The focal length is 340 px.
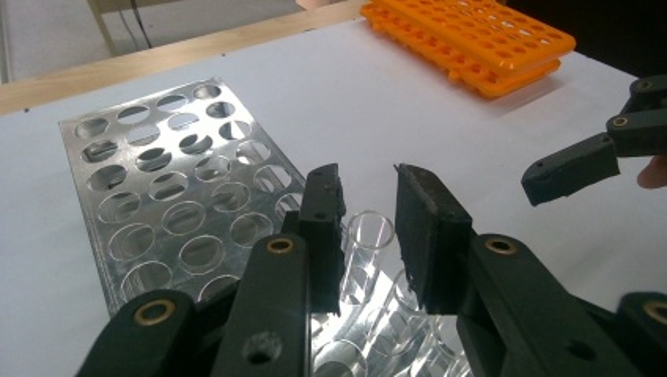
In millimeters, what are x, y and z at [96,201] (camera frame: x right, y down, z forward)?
(-115, 6, 165)

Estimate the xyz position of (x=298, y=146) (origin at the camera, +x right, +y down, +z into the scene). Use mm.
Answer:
(-32, -38, 306)

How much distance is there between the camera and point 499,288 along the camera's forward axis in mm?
61

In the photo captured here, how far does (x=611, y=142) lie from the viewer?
0.486 feet

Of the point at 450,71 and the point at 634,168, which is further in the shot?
the point at 450,71

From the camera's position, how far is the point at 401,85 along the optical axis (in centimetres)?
37.9

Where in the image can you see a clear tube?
(370, 230)

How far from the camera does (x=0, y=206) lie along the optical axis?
0.816 feet

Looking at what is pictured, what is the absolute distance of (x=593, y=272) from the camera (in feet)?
0.77

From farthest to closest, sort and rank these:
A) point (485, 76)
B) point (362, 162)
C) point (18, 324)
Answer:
point (485, 76)
point (362, 162)
point (18, 324)

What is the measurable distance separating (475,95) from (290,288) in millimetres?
371

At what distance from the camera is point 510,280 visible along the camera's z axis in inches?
2.48

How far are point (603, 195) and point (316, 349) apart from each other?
0.29m

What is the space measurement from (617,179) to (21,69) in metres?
2.26

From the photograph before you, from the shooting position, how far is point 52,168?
27.5 cm

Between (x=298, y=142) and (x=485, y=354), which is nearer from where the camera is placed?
(x=485, y=354)

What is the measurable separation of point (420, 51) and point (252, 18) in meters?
1.97

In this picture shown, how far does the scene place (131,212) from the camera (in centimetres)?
16.1
